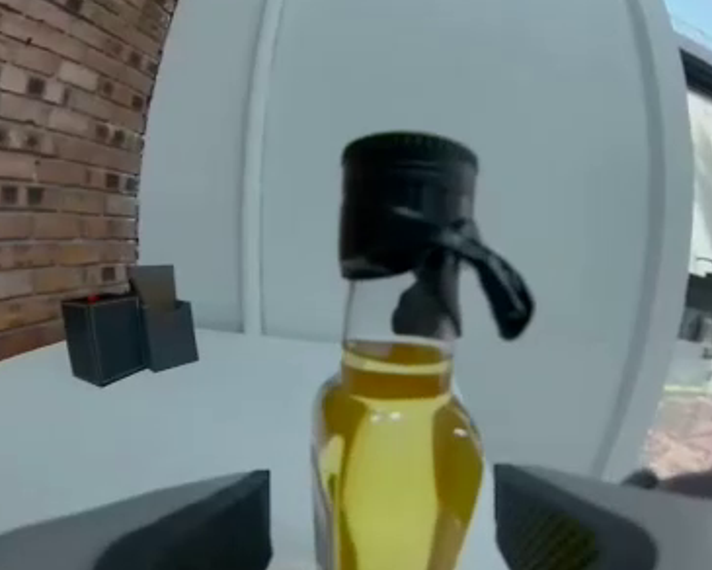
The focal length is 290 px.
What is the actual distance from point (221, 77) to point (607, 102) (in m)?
0.86

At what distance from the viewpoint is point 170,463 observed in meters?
0.21

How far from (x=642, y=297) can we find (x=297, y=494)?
27.64 inches

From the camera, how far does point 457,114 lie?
0.53 metres

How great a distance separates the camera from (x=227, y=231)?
2.131 feet

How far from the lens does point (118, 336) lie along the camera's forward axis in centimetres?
34.4

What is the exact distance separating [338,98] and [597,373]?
31.28 inches

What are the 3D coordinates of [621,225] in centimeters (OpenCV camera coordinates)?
(52.3, -13.7, 46.1)

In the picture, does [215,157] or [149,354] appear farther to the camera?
[215,157]

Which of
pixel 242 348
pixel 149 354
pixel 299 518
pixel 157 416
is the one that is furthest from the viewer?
pixel 242 348

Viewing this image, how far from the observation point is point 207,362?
449 millimetres

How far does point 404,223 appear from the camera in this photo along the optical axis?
6.2 cm

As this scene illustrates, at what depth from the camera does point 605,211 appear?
468mm

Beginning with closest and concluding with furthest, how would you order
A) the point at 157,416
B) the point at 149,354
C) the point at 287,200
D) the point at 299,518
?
the point at 299,518 → the point at 157,416 → the point at 149,354 → the point at 287,200

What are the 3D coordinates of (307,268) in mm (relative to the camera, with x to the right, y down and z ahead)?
(-103, -36, 619)

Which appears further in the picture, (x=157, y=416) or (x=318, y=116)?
(x=318, y=116)

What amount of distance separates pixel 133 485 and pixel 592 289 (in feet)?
2.42

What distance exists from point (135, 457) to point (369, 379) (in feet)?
0.93

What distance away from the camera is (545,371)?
515mm

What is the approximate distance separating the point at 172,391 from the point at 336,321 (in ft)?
1.14

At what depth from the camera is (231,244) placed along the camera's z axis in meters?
0.65

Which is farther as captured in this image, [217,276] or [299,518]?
[217,276]

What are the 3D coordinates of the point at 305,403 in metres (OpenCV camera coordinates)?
(-0.065, 0.147, 0.344)
